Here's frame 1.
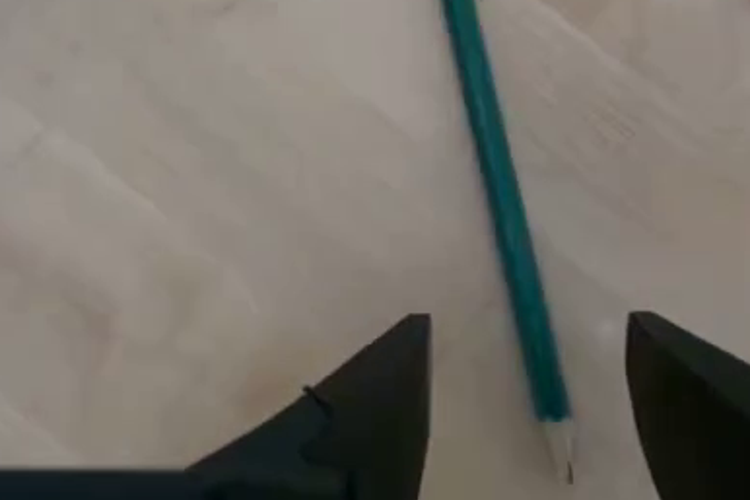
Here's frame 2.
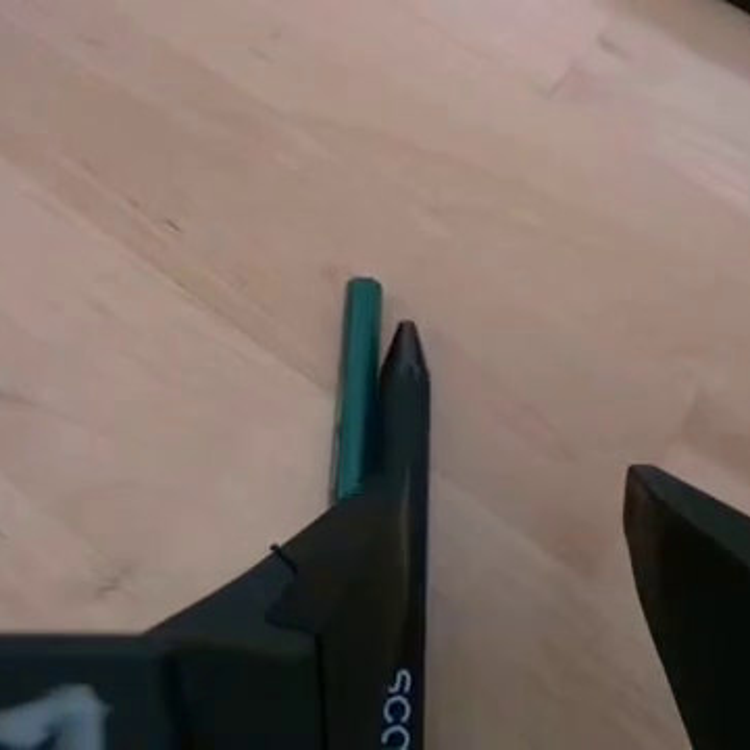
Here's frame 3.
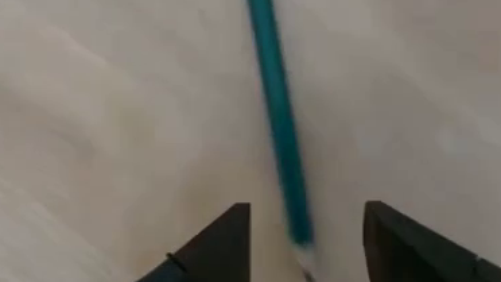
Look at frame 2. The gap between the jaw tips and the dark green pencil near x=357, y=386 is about 1.5 in.
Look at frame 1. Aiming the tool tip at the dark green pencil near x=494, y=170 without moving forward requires 0.2 in to the left and 0.7 in up.
